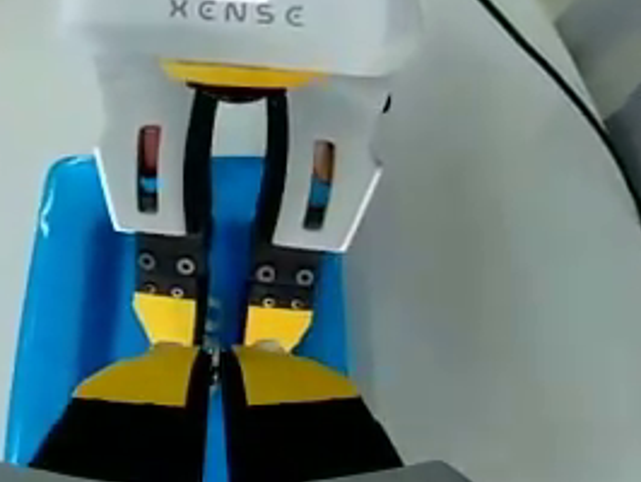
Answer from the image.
[INFO] the spot at pixel <500, 78> distance from lens: 12.3 in
[INFO] camera range to the spot at pixel <480, 102>: 11.9 in
[INFO] est. distance the spot at pixel <480, 102> to the spot at pixel <179, 92>: 8.9 in
[INFO] measured depth of the spot at pixel <8, 13>: 11.2 in
[INFO] distance from camera to the spot at pixel <316, 138>: 5.6 in
